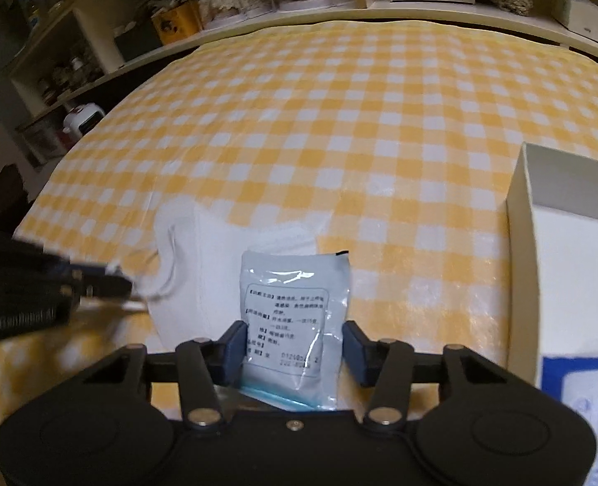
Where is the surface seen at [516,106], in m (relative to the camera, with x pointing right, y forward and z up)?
(0.219, 0.230, 0.139)

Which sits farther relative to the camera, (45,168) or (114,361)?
(45,168)

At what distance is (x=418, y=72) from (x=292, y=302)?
0.964 ft

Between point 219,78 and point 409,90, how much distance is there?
0.252 meters

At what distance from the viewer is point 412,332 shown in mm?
155

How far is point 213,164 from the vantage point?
0.266m

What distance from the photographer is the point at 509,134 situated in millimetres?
213

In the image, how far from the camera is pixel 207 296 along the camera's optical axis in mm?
193

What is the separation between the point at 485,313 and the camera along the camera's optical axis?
5.86 inches

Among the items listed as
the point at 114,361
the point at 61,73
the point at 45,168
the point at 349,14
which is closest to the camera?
the point at 114,361

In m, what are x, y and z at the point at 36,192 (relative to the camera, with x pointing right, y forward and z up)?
(-1.204, 1.020, 0.242)

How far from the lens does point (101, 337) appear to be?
0.189 meters

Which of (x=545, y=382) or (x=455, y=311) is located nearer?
(x=545, y=382)

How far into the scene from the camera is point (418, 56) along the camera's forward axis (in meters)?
0.304

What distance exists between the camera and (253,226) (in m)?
0.220

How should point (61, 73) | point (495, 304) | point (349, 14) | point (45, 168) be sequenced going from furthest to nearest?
point (45, 168) → point (61, 73) → point (349, 14) → point (495, 304)

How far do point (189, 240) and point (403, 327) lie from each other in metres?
0.159

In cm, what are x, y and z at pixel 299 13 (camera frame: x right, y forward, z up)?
(0.2, 45.0, 42.2)

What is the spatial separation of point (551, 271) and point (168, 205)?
0.971ft

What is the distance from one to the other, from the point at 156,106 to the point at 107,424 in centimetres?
43.3

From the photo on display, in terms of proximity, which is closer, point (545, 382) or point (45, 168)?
point (545, 382)

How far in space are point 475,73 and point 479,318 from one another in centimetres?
28.0

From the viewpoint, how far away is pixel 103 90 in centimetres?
71.7
